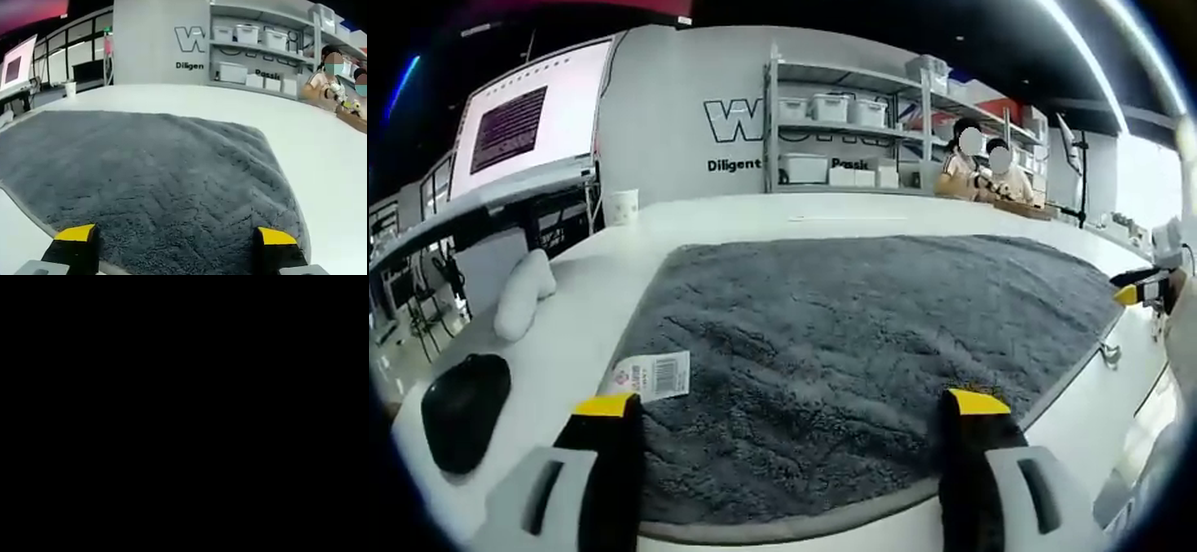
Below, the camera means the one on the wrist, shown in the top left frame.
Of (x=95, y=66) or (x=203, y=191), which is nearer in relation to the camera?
(x=203, y=191)

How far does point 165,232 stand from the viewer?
0.361 feet

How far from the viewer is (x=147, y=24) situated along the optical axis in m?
2.45

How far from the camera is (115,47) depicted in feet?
8.78

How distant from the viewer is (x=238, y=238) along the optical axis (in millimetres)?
105

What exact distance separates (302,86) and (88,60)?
14.071ft

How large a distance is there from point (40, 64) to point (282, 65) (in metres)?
6.54

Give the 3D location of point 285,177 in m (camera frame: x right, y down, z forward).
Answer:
(0.128, 0.046, 0.179)

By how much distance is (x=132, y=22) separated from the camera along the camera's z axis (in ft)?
8.04

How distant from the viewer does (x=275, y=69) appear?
2.33 m

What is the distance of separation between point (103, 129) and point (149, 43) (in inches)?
112.16

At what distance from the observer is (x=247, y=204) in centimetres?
13.9

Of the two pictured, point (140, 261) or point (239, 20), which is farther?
point (239, 20)

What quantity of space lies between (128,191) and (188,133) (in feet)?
0.54

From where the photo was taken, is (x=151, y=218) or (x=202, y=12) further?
(x=202, y=12)

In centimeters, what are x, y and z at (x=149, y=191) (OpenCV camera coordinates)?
(-3.2, 5.1, 15.3)

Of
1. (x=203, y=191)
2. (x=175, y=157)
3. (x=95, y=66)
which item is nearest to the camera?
(x=203, y=191)

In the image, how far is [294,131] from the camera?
1.145 feet

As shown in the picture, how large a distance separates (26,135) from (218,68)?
2.37 meters

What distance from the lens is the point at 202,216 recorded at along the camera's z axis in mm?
126

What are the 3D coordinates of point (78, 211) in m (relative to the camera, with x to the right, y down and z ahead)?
(-0.092, 0.064, 0.118)

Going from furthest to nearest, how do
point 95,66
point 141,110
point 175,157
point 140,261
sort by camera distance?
1. point 95,66
2. point 141,110
3. point 175,157
4. point 140,261

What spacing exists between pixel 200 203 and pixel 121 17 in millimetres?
3430
